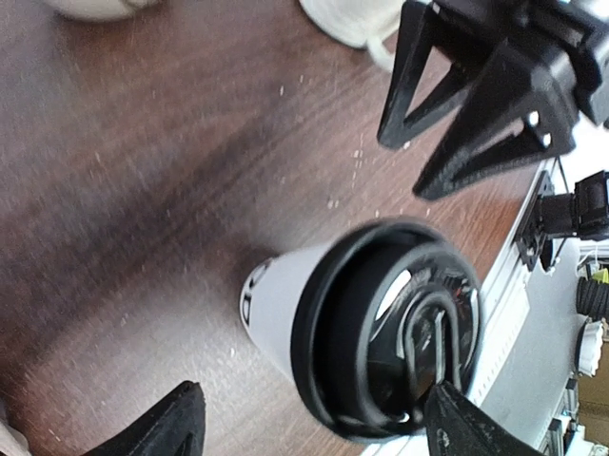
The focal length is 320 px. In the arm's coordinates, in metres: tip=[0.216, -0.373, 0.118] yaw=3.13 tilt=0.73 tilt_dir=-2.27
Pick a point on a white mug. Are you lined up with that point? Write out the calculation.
White mug: at (360, 24)
Spot straight below the gripper: (316, 402)
Offset right in the image ≈ 0.079 m
Offset up in the image ≈ 0.239 m
Image right, in the arm's axes = (cos(yaw), sin(yaw)) = (cos(3.13), sin(3.13)) = (-1.000, 0.012)
Image up, in the arm's axes = (-sin(yaw), cos(yaw)) = (-0.012, -1.000)
Move = offset right · image right + offset up · image up = 0.079 · (-1.000, 0.012) + 0.239 · (-0.012, -1.000) = (-0.082, -0.238) m
Target = tip + move = (0.216, -0.373) + (-0.082, -0.238) = (0.134, -0.611) m
Length of the move = √((-0.082)² + (-0.238)²) = 0.252 m
Lined up (within 0.02 m)? 0.252 ≥ 0.02, so no
